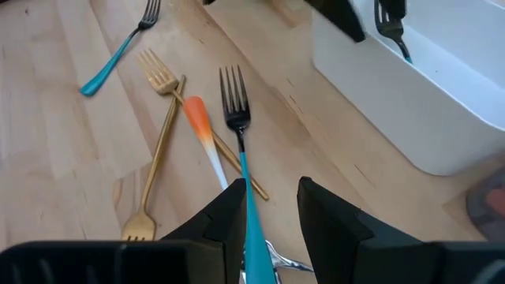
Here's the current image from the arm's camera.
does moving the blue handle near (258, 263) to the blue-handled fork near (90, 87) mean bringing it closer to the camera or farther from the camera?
farther
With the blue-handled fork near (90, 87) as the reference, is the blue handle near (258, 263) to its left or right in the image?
right
